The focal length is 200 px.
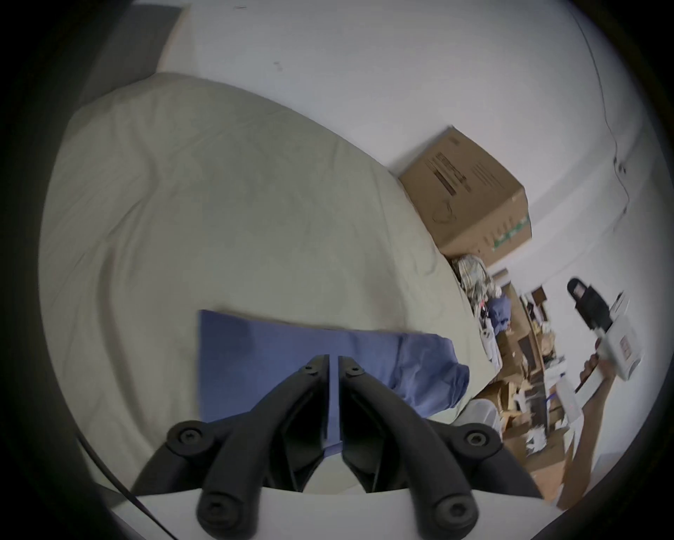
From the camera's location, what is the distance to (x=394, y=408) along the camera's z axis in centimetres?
6.0

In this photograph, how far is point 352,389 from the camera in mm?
75

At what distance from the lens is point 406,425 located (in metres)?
0.050

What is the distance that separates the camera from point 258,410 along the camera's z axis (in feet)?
0.184

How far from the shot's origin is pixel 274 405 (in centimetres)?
6.0

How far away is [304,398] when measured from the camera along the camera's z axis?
0.224 feet

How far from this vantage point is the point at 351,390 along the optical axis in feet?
0.245

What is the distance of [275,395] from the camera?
66 millimetres

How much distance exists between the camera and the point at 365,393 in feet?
0.231

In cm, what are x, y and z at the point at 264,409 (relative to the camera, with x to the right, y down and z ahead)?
(-2.6, 4.9, 5.7)
